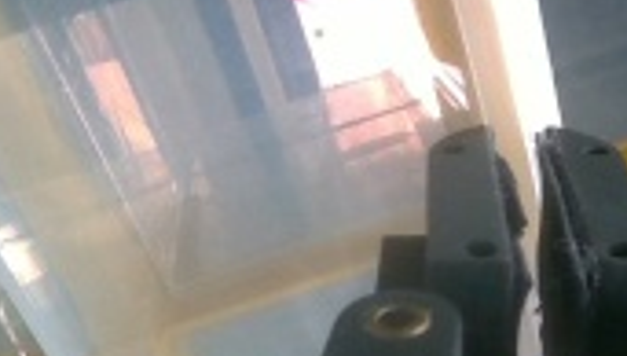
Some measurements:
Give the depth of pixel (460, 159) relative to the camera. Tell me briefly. Pixel (460, 159) has a depth from the camera of 4.2 in.
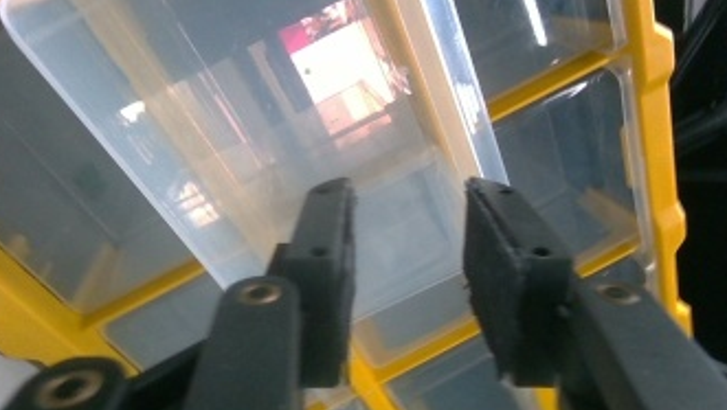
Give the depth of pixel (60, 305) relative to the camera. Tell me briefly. Pixel (60, 305) has a depth from the camera of 8.2 in.
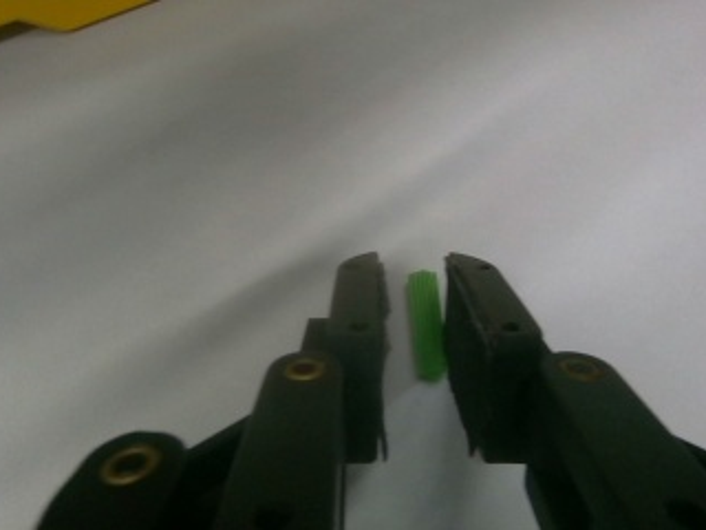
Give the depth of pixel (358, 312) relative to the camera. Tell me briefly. Pixel (358, 312) has a depth from the camera of 3.1 in.
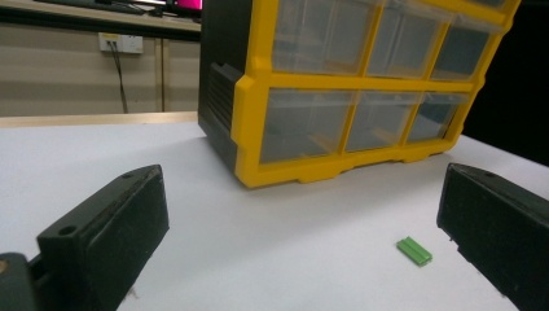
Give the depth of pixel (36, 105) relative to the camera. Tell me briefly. Pixel (36, 105) has a depth from the camera of 49.3 in.
